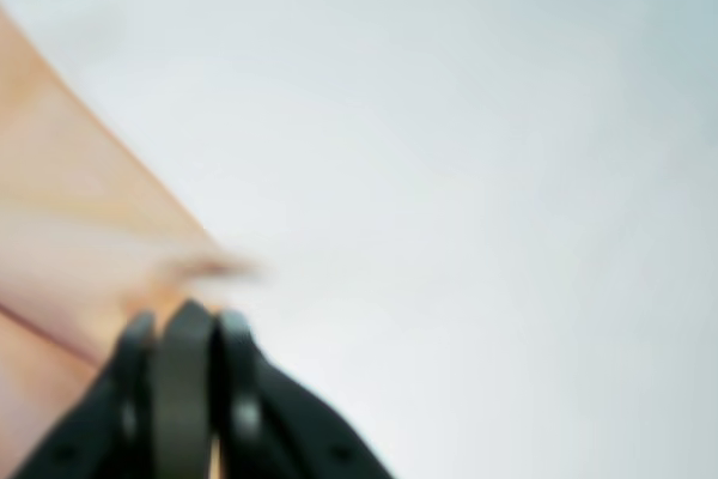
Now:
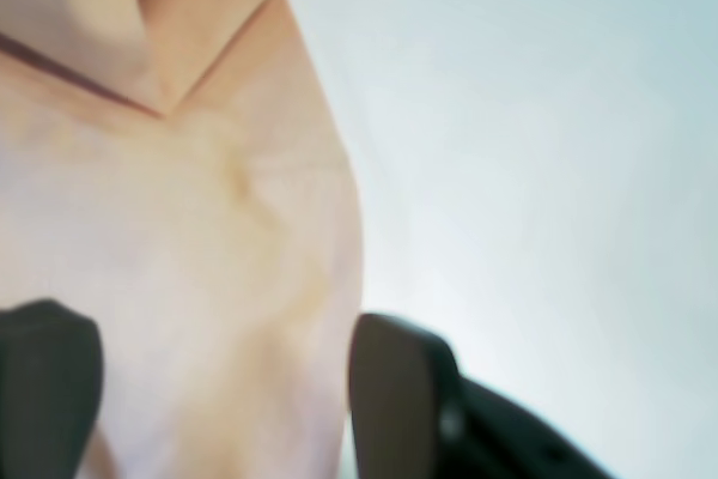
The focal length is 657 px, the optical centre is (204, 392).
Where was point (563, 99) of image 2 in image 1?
[398, 340]
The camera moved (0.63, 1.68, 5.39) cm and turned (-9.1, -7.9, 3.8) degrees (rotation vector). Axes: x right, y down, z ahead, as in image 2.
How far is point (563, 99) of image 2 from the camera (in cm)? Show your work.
Match in image 1: (398, 340)
Lens distortion: small
With the camera's turn undone = (398, 340) rotated by (9.1, 7.9, -3.8) degrees = (501, 210)
Disparity in y = 210 - 99 = 111 px
Pixels from centre = 210 - 392 = -182 px
Depth = (focal length * move down - pixels from centre * move ahead) / disparity = (657 * 1.68 - (-182) * 5.39) / 111 = (1103.76 - (-980.98)) / 111 = 2084.74 / 111 = 18.8 cm
